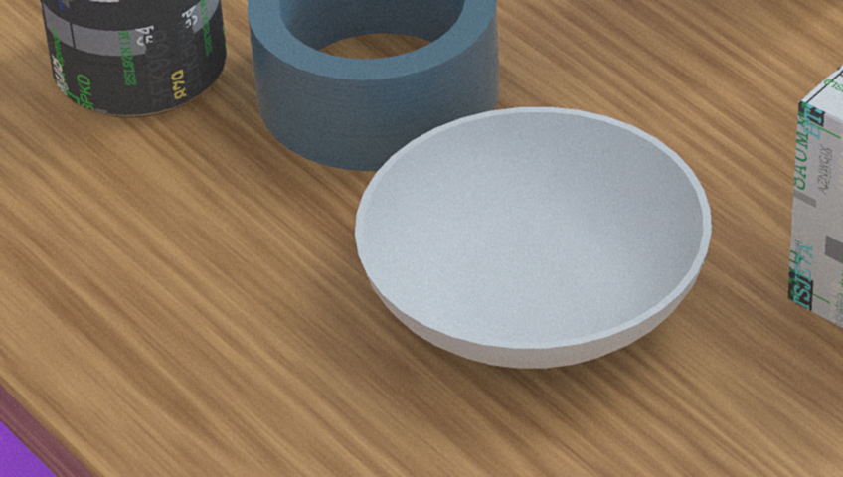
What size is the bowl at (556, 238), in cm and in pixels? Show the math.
True size ≈ 13.2 cm
Opposite edges: (356, 238), (709, 238)
Apparent size = 709 - 356 = 353 px
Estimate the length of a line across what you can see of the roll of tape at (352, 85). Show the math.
True size ≈ 10.0 cm
Opposite edges: (255, 85), (499, 85)
Apparent size = 499 - 255 = 244 px
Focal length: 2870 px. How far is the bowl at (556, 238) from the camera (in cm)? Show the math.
Distance from the camera = focal length * true size / apparent size = 2870 * 13.2 / 353 = 107.3 cm
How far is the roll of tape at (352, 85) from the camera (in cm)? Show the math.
Distance from the camera = focal length * true size / apparent size = 2870 * 10.0 / 244 = 117.6 cm
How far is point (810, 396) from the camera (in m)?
1.057
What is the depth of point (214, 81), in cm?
119.9
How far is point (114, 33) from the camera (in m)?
1.156
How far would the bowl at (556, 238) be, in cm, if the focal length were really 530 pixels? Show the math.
Distance from the camera = focal length * true size / apparent size = 530 * 13.2 / 353 = 19.8 cm
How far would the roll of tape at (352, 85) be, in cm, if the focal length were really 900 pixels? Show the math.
Distance from the camera = focal length * true size / apparent size = 900 * 10.0 / 244 = 36.9 cm
